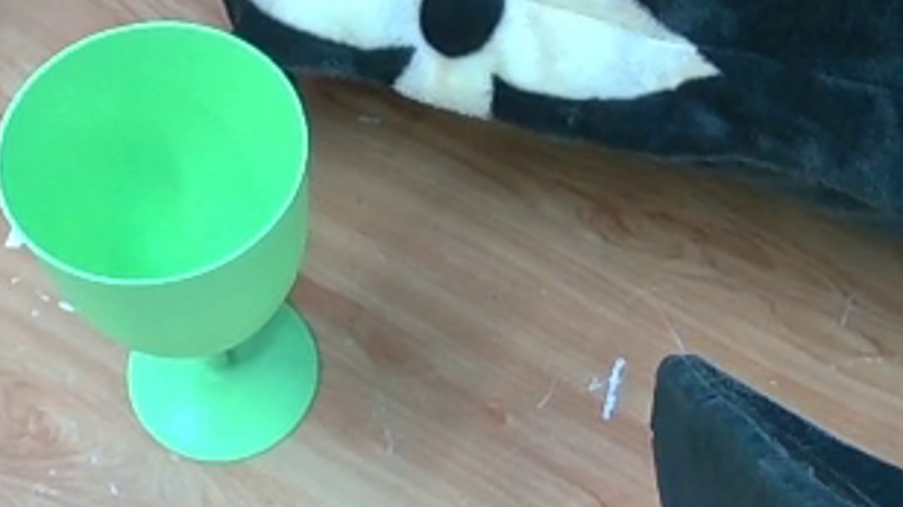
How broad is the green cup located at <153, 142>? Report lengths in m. 0.074 m or so.
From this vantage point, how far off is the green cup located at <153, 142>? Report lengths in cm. That's 34.9 cm.
